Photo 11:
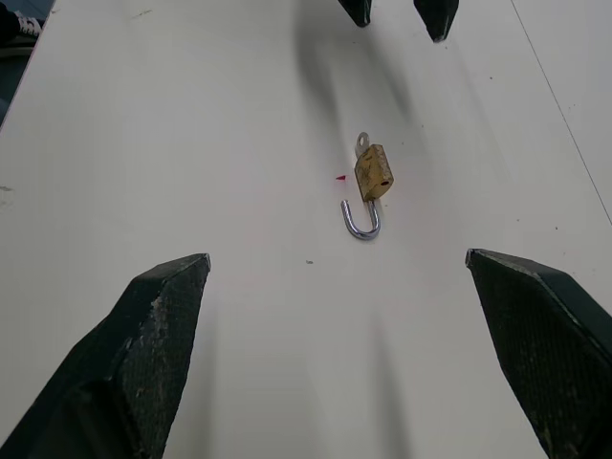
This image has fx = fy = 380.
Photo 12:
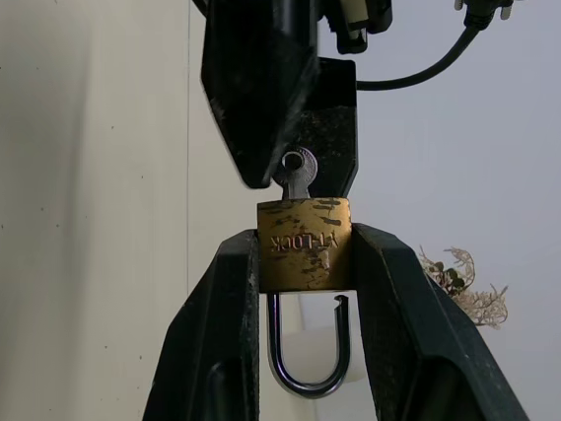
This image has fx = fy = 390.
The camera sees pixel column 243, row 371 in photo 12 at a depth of 6.2cm.
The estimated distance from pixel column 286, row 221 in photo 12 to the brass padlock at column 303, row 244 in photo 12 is 0.7cm.
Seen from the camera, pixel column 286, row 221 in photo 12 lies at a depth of 9.7cm.
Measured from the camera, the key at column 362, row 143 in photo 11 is 22.8cm away.
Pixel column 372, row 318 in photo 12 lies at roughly 8.1cm from the camera.
